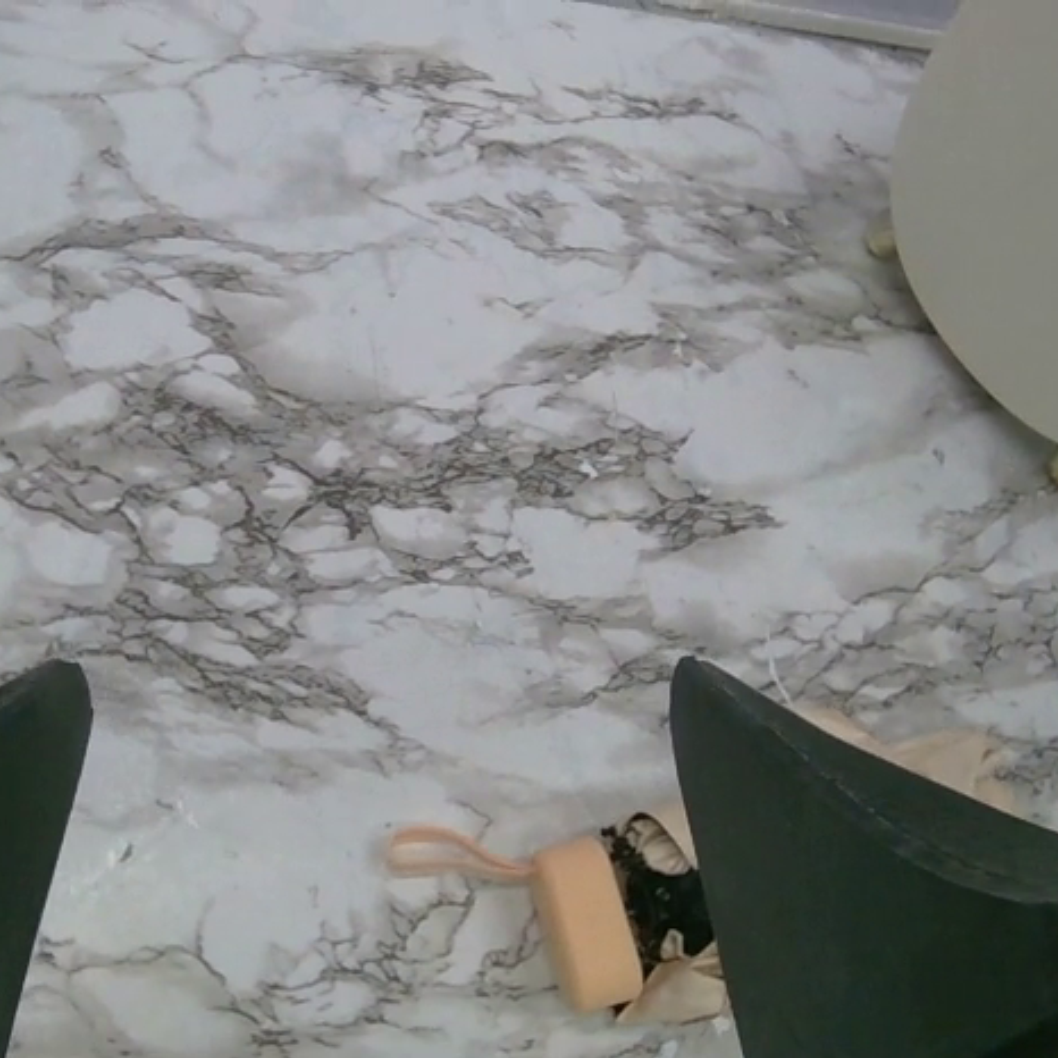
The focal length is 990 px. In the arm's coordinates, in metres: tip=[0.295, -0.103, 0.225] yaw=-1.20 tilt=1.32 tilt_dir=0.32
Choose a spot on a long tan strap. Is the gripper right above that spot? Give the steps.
Long tan strap: pixel (466, 857)
Spot straight below the gripper: (272, 869)
Gap right in the image ≈ 0.069 m
Gap up in the image ≈ 0.005 m
Image right, in the arm's axes = (cos(yaw), sin(yaw)) = (cos(-1.20), sin(-1.20)) = (0.362, -0.932)
Image up, in the arm's axes = (-sin(yaw), cos(yaw)) = (0.932, 0.362)
Move = gap right × image right + gap up × image up = 0.069 × (0.362, -0.932) + 0.005 × (0.932, 0.362) = (0.030, -0.062) m
Target = tip + move = (0.295, -0.103) + (0.030, -0.062) = (0.325, -0.165) m
Distance to move = √(0.030² + (-0.062)²) = 0.069 m
Lined up (within 0.02 m)? 0.069 ≥ 0.02, so no
